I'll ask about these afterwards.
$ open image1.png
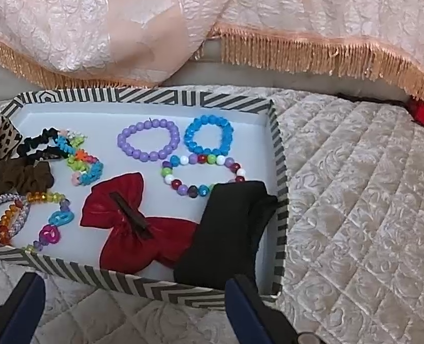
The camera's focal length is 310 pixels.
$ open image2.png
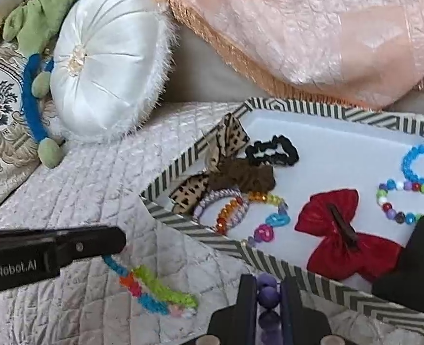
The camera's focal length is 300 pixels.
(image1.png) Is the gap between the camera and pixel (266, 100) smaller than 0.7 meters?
yes
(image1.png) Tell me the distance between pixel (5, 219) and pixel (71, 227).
around 0.064 meters
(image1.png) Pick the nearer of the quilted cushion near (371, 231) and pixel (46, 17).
the quilted cushion near (371, 231)
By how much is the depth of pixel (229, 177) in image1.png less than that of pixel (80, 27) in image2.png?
0.275 meters
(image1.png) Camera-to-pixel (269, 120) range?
around 0.330 meters
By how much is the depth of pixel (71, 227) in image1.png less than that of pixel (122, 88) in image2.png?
0.295 meters
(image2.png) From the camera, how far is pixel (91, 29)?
around 0.546 meters
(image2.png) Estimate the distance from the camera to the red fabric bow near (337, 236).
around 0.227 meters
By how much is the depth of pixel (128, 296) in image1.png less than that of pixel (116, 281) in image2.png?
0.093 meters
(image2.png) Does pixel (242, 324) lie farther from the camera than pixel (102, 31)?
no
